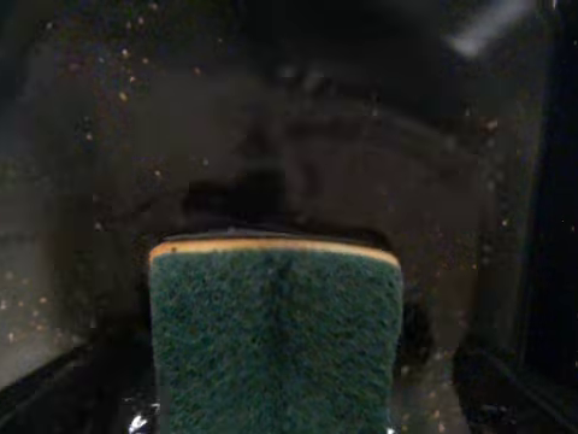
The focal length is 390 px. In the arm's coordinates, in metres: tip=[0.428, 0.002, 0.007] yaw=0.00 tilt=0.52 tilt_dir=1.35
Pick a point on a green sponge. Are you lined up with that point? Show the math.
Green sponge: pixel (275, 338)
Where the gripper would land: (282, 351)
Gap right in the image ≈ -0.002 m
Gap up in the image ≈ 0.003 m
Image right, in the arm's axes = (cos(yaw), sin(yaw)) = (cos(0.00), sin(0.00)) = (1.000, 0.000)
Image up, in the arm's axes = (-sin(yaw), cos(yaw)) = (0.000, 1.000)
Move = gap right × image right + gap up × image up = -0.002 × (1.000, 0.000) + 0.003 × (0.000, 1.000) = (-0.002, 0.003) m
Goal = tip + move = (0.428, 0.002) + (-0.002, 0.003) = (0.426, 0.005) m
Distance to move = √((-0.002)² + 0.003²) = 0.004 m
Lined up (within 0.02 m)? 0.004 < 0.02, so yes
